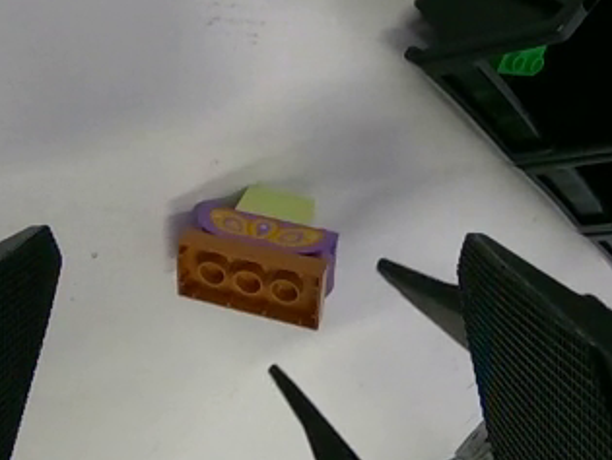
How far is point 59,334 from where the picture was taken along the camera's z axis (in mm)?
335

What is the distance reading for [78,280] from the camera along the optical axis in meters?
0.323

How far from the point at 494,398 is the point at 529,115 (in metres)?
0.280

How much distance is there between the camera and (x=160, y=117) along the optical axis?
30.0 centimetres

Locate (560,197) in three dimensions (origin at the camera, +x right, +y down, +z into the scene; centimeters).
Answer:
(15.5, -2.1, 46.8)

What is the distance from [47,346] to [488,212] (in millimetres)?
282

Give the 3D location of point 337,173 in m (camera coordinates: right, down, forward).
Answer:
(0.015, -0.029, 0.382)

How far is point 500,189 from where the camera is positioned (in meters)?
0.481

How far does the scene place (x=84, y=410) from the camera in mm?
371

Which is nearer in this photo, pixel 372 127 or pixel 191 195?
pixel 191 195

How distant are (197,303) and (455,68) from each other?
0.166 meters

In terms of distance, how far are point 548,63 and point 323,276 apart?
7.62 inches

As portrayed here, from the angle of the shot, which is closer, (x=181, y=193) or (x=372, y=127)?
(x=181, y=193)

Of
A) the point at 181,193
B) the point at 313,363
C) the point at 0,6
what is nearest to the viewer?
the point at 0,6

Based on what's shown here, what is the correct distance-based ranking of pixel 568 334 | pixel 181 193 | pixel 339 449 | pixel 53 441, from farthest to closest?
pixel 53 441 → pixel 181 193 → pixel 339 449 → pixel 568 334

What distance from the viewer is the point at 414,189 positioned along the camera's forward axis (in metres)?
0.428

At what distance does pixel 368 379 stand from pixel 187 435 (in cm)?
13.4

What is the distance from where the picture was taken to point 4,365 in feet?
0.409

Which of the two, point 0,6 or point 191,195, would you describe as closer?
point 0,6

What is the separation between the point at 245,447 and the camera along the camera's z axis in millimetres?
472

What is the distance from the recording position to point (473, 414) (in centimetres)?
64.7

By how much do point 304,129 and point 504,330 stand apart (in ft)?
0.791

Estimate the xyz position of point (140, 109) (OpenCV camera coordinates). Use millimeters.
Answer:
(-65, -47, 293)
